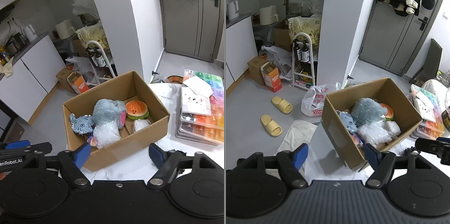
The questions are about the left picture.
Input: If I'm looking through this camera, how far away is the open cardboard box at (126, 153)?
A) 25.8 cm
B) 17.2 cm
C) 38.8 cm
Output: A
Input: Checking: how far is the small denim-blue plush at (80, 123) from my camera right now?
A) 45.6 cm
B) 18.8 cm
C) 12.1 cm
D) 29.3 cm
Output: D
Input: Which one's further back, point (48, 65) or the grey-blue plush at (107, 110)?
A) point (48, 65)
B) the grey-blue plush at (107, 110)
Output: A
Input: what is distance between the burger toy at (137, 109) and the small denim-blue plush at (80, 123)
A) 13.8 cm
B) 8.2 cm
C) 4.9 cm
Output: A
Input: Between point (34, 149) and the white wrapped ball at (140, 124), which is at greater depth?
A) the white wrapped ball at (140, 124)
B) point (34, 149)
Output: A
